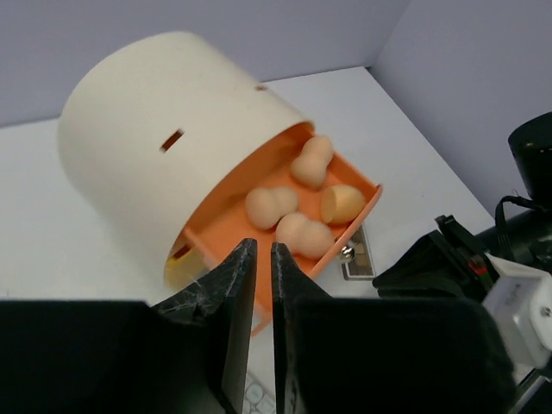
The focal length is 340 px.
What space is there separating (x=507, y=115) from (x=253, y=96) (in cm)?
57.5

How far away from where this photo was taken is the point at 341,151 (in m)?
0.670

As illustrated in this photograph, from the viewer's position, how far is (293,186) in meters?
0.370

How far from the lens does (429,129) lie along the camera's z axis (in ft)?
2.600

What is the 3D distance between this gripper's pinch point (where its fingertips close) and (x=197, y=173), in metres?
0.141

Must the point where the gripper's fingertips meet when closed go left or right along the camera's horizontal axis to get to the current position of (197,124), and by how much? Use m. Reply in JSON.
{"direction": "left", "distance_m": 0.060}

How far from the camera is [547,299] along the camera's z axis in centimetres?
20.2

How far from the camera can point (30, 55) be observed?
0.446m

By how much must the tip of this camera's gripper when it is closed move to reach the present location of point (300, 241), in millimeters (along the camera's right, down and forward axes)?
(27, 10, 148)

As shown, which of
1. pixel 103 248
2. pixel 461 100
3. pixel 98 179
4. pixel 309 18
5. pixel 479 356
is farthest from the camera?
pixel 461 100

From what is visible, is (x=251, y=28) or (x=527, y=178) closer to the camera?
(x=527, y=178)

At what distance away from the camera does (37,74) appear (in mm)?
471

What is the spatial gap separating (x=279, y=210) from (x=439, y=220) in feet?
0.513

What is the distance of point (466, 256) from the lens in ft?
0.920

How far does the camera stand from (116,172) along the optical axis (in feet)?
0.966

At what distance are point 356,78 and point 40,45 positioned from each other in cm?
63.2

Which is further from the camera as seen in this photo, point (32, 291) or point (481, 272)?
point (32, 291)

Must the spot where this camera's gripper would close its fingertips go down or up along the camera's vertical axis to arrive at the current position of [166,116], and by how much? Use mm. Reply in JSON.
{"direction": "up", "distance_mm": 95}

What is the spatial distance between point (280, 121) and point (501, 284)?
215mm

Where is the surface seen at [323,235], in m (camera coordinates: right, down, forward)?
(0.041, 0.022, 0.296)

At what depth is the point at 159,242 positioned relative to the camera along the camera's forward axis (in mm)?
288

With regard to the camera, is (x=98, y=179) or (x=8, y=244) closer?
(x=98, y=179)

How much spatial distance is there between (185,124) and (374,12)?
0.614 meters

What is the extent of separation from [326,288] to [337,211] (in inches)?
8.50

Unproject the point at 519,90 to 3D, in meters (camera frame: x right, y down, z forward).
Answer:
(0.448, -0.221, 0.616)

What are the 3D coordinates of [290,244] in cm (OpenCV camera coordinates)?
(1.3, 3.0, 30.1)

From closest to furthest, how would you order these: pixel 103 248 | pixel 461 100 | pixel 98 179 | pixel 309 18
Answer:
pixel 98 179, pixel 103 248, pixel 309 18, pixel 461 100
